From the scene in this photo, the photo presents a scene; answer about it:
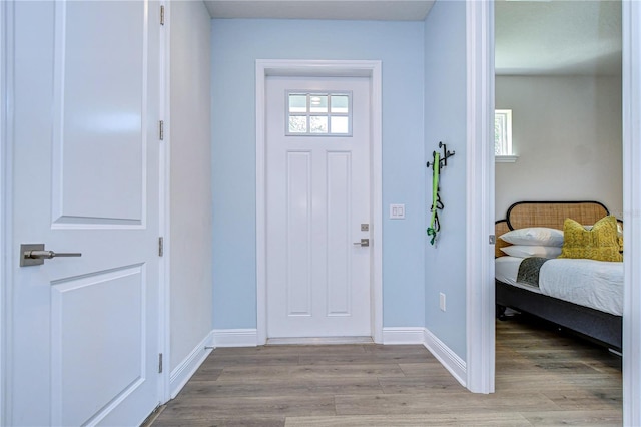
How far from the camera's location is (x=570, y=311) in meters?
2.55

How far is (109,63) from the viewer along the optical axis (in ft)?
4.61

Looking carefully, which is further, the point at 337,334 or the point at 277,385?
the point at 337,334

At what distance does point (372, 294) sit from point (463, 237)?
1022 mm

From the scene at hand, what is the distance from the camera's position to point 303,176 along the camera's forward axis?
2.91 m

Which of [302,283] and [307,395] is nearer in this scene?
[307,395]

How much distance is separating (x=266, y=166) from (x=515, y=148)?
2.86 m

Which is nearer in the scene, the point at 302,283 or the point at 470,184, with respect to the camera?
the point at 470,184

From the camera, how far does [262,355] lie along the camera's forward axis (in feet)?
8.36

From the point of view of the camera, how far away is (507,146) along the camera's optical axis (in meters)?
3.91

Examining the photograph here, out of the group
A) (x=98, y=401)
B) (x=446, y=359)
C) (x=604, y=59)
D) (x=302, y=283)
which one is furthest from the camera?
(x=604, y=59)

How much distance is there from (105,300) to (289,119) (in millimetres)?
2018

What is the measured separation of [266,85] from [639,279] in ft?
8.78

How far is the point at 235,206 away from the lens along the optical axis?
109 inches

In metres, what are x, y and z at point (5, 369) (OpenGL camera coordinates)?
(-0.87, -0.43, -0.95)

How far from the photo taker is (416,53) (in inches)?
111

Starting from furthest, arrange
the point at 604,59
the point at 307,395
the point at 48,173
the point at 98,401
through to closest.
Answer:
the point at 604,59 > the point at 307,395 > the point at 98,401 > the point at 48,173

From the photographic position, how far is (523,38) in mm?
3236

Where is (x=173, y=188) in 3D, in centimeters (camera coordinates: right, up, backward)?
(-85, 14, -198)

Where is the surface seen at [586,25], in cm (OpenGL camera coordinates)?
(241, 170, -312)

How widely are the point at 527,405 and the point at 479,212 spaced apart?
105 cm

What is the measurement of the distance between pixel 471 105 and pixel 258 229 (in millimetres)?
1749

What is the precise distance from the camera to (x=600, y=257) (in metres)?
2.75
